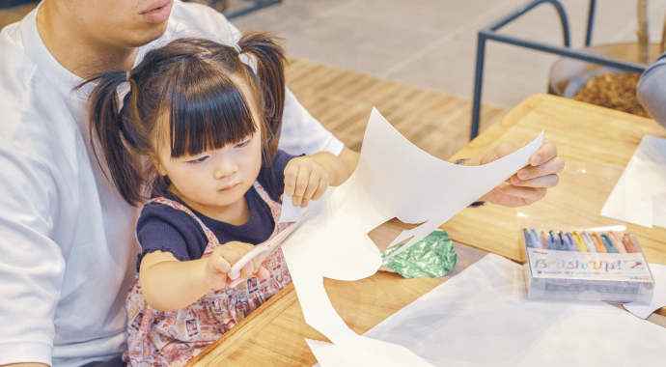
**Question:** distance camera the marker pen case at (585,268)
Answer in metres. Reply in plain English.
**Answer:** Looking through the camera, the marker pen case at (585,268) is about 1.079 m away.

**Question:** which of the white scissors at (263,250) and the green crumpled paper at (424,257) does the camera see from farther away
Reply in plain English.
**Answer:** In terms of distance to the camera, between the white scissors at (263,250) and the green crumpled paper at (424,257) the larger belongs to the green crumpled paper.

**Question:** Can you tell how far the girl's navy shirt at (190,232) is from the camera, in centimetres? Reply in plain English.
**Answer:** In camera coordinates, the girl's navy shirt at (190,232) has a depth of 119.9 cm.

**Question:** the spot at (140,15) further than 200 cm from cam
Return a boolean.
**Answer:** False

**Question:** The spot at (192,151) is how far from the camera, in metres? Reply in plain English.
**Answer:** In camera coordinates, the spot at (192,151) has a depth of 1.130 m.

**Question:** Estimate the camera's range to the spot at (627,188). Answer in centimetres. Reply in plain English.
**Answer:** From the viewpoint of this photo, the spot at (627,188) is 127.0 cm away.

